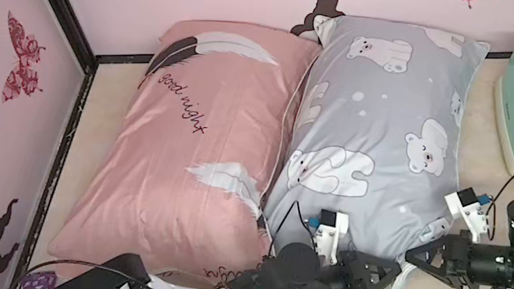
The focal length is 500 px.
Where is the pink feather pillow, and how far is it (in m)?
(178, 174), 0.844 m
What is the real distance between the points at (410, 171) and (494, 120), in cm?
37.1
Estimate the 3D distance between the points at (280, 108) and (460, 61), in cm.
39.9
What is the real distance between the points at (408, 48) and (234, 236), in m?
0.520
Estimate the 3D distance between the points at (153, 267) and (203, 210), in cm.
14.7
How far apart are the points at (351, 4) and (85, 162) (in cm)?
68.9
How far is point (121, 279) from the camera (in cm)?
48.0
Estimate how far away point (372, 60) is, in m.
1.009
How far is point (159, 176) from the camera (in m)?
0.859
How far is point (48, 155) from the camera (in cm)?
111.0
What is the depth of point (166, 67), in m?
1.035
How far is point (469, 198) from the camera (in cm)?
77.3
